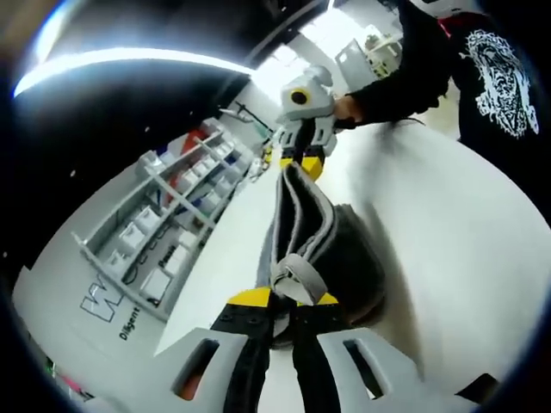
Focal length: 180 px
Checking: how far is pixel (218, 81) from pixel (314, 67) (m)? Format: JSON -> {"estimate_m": 4.79}
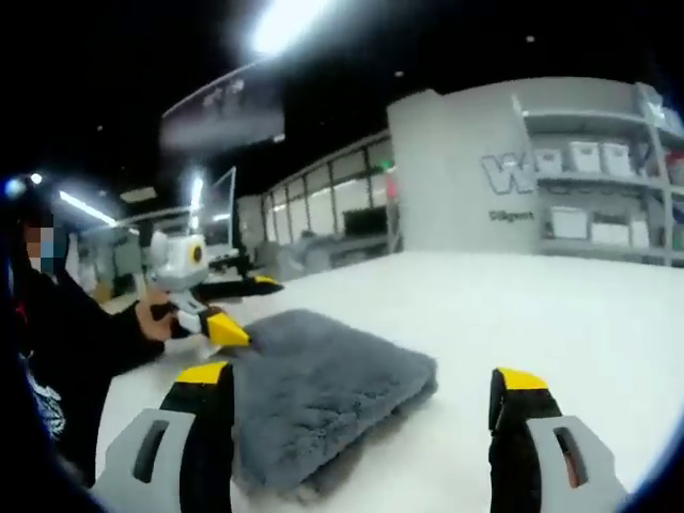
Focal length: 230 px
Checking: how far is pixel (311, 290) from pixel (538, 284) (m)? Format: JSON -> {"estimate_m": 0.58}
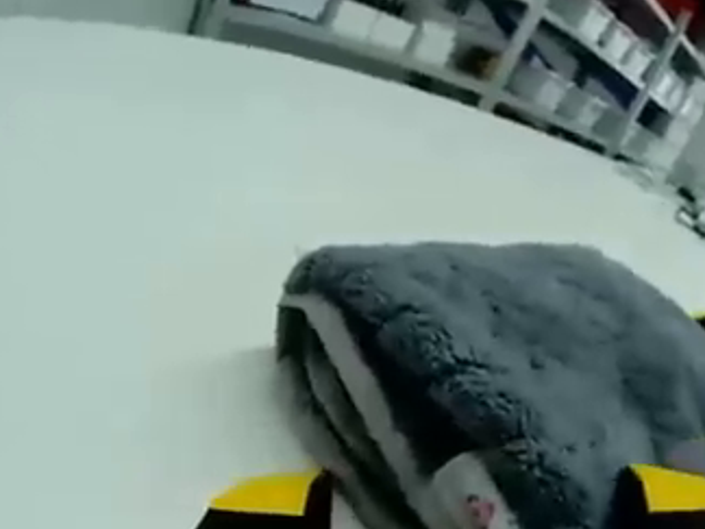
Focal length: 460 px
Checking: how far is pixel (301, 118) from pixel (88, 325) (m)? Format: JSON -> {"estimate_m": 0.34}
